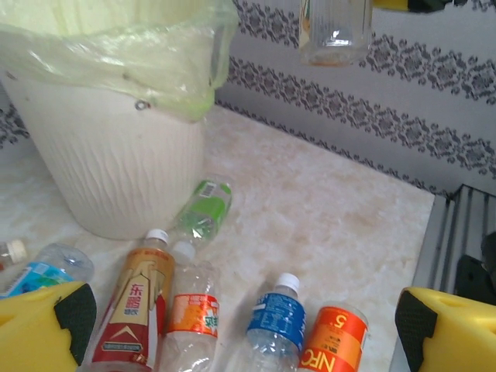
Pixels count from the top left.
fingers to the blue-labelled bottle located at (271, 346) forward along the gripper's pointing direction - 145 mm
the blue-labelled bottle located at (271, 346) lateral side relative to the gripper - right
vertical aim offset for the blue-labelled bottle located at (271, 346), gripper frame - 219 mm down
